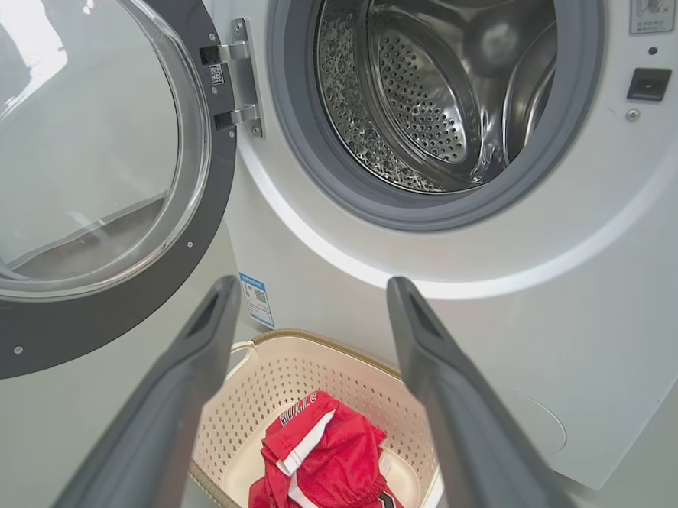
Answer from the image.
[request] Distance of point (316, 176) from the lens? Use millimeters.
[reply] The camera is 444 millimeters from point (316, 176).
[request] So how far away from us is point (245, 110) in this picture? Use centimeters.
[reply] Roughly 43.1 centimeters from the viewpoint.
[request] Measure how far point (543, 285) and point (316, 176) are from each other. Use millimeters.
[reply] roughly 256 millimeters
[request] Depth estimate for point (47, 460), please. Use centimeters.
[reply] Roughly 47.2 centimeters from the viewpoint.
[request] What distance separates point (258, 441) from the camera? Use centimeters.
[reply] Somewhere near 48.1 centimeters.
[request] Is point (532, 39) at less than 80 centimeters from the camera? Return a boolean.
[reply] True
